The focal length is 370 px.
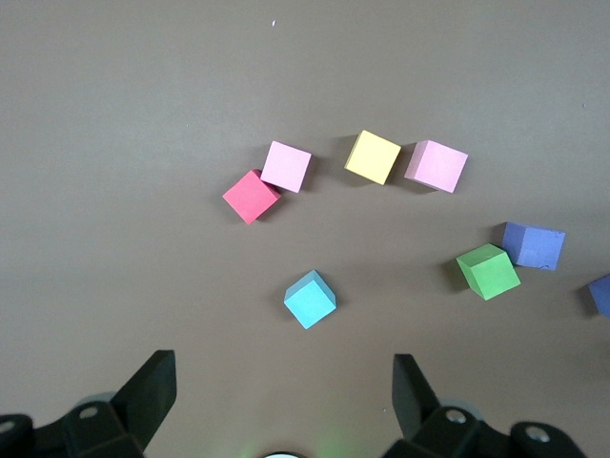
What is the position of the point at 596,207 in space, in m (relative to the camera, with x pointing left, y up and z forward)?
(-0.478, 0.042, 0.607)

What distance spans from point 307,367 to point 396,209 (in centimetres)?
32.4

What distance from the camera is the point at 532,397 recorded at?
0.67 m

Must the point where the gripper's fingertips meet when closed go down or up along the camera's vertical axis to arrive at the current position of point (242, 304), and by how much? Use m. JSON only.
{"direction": "down", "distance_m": 0.064}

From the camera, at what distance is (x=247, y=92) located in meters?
0.59

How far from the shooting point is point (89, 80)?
23.18 inches

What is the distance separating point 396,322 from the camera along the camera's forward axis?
0.65 m

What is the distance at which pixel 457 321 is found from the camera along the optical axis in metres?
0.65

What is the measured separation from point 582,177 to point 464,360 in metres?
0.36

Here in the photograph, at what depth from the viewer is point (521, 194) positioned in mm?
606

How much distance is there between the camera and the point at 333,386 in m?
0.67

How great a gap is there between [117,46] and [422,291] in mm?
640

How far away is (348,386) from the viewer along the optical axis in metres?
0.67

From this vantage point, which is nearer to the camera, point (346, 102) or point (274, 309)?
point (346, 102)

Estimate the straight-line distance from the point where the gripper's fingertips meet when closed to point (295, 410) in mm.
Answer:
583

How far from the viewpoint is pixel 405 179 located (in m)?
0.61

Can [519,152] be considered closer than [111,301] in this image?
Yes

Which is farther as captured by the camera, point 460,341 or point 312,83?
point 460,341

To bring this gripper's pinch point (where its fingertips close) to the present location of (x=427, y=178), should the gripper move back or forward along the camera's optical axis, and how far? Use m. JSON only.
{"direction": "forward", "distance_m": 0.382}

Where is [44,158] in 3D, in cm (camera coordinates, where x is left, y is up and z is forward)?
(44.1, 12.4, 61.2)

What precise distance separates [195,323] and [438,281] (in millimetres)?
433

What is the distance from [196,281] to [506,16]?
2.146 ft

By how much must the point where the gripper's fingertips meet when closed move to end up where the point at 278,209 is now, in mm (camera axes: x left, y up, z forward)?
(38, 102, 454)

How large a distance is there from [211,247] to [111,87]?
303 millimetres

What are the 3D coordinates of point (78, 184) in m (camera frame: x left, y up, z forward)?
(0.387, 0.082, 0.618)
